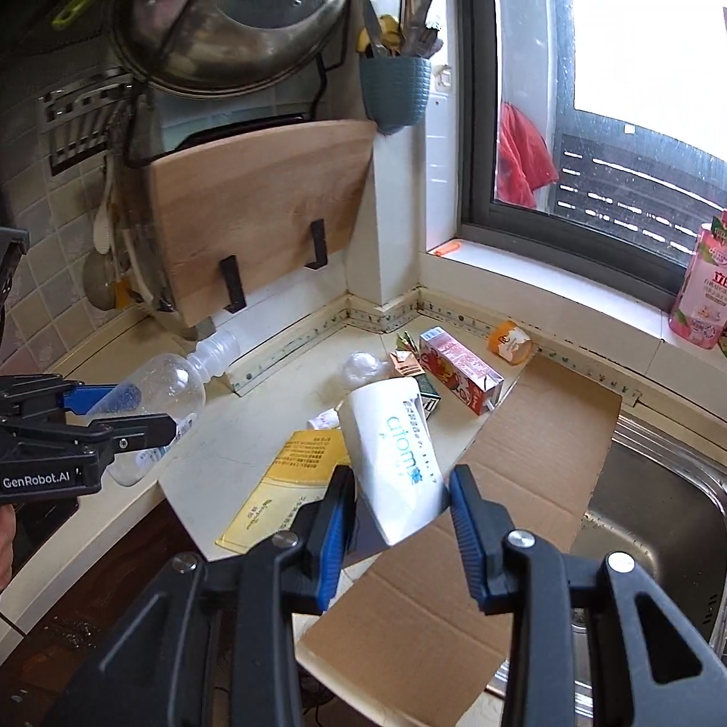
From the camera's view, compared with the steel sink at (668, 504), is the red juice carton at (458, 369) right or left? -> left
If the steel sink at (668, 504) stays put, which way does the orange cup at (508, 341) go to reach it, right or left? -> right
In the image, is the wooden cutting board at (260, 207) up or down from the bottle at (170, 386)? -> up
